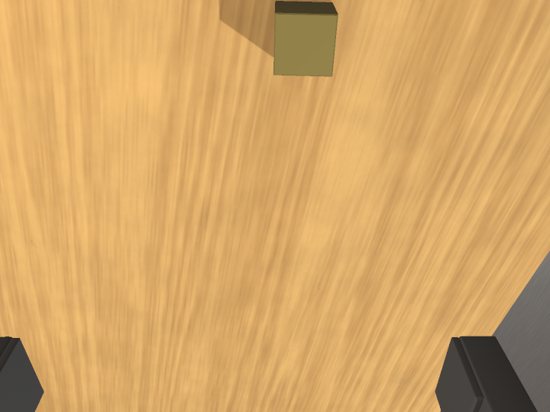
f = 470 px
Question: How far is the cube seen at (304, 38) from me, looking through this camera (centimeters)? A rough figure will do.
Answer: It's roughly 33 cm from the lens.

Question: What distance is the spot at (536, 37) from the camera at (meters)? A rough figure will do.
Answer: Depth: 0.38 m.

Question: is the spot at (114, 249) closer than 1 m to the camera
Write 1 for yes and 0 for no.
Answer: 1

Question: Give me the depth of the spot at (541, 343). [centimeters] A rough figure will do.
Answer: Around 177 cm.

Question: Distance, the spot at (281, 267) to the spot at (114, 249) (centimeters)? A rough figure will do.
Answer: Close to 18 cm.

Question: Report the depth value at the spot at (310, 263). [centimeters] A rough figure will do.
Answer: 51 cm, roughly.

